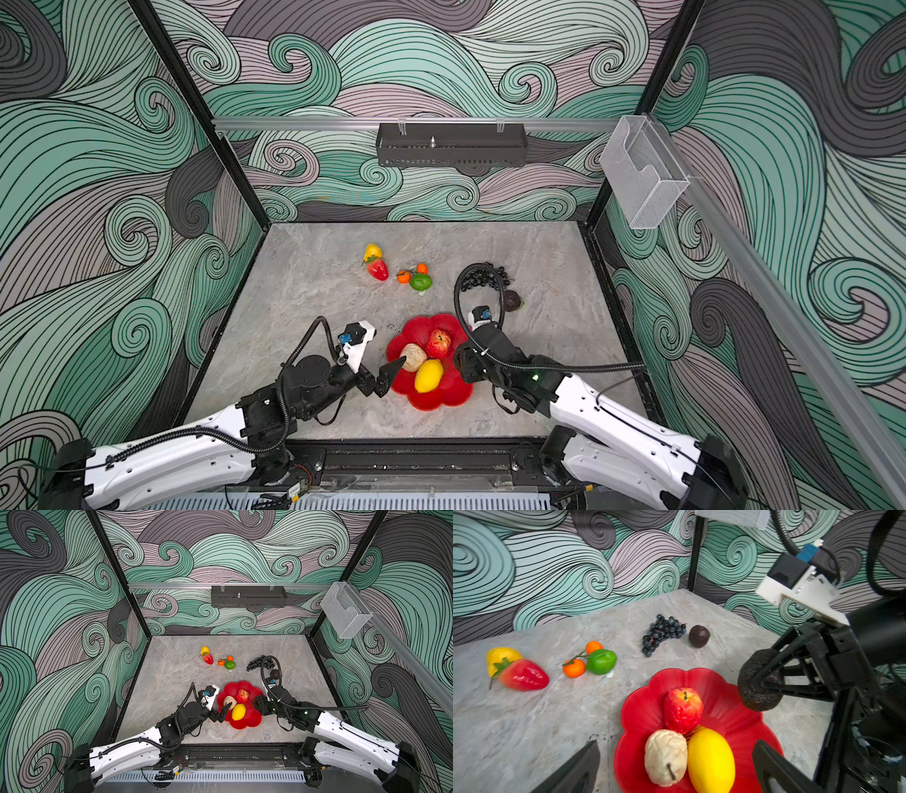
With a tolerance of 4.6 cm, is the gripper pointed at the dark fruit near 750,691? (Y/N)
N
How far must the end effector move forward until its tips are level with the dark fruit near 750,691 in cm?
10.8 cm
